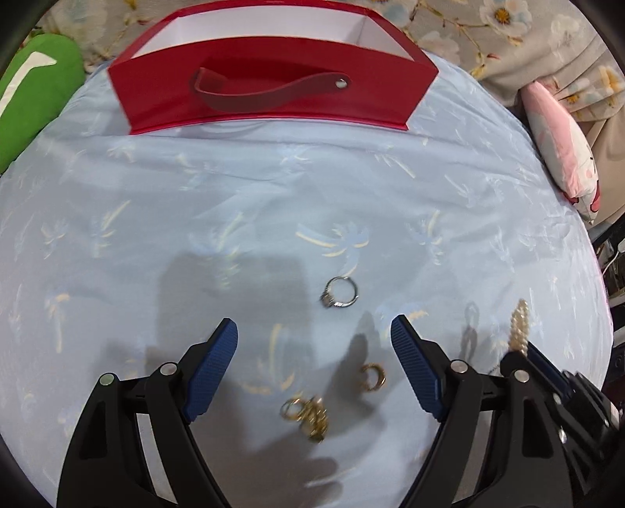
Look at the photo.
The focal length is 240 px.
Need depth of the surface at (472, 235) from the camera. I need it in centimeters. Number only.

19.4

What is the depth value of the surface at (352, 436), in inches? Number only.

4.4

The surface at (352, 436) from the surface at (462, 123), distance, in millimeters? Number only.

453

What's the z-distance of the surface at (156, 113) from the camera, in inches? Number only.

6.9

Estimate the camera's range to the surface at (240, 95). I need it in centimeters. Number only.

15.3

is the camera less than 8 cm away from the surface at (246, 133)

no

